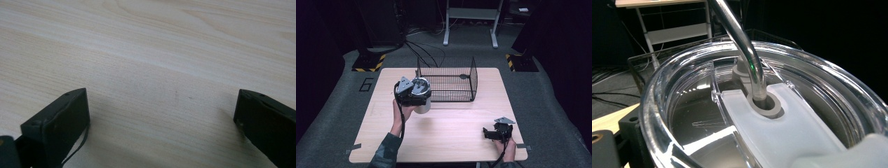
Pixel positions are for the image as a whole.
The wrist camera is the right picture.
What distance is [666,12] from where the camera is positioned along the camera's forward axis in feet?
5.54

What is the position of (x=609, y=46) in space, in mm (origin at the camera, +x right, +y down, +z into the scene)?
(-1302, -373, 1507)

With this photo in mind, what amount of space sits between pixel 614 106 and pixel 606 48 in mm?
653

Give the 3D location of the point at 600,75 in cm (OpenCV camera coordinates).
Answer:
(-152.4, -8.6, 164.9)

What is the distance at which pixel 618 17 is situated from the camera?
1.35 metres

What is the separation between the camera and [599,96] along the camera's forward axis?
54.88 inches

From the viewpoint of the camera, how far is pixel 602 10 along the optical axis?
1316mm

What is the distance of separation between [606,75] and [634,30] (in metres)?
0.59

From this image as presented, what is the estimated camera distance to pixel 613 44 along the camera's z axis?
1493 mm

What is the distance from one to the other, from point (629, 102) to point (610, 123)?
119.2cm

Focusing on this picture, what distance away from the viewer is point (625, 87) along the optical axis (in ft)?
4.96

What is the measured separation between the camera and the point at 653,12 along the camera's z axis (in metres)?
1.63

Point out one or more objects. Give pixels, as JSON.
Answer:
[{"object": "bent metal straw", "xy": [742, 42]}, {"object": "clear lid", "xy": [678, 115]}, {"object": "grey round grommet", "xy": [764, 106]}, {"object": "frosted white slider", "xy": [787, 129]}]

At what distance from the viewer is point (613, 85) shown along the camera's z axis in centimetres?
152.4
